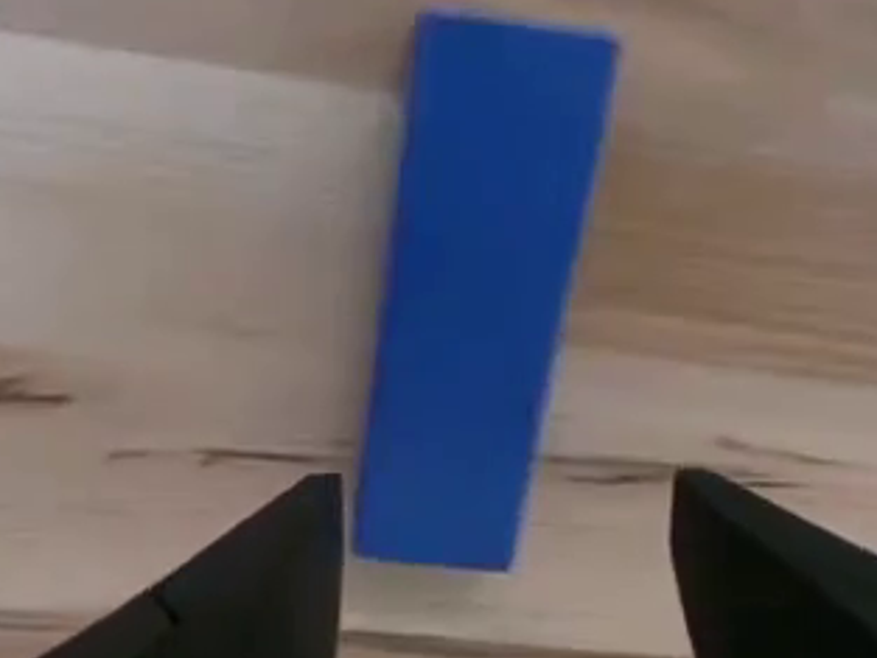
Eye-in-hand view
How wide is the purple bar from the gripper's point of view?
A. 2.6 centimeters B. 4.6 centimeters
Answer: A
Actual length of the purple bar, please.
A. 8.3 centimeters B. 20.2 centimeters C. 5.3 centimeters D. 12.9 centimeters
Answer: A
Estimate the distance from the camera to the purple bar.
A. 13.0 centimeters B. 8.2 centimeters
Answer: A
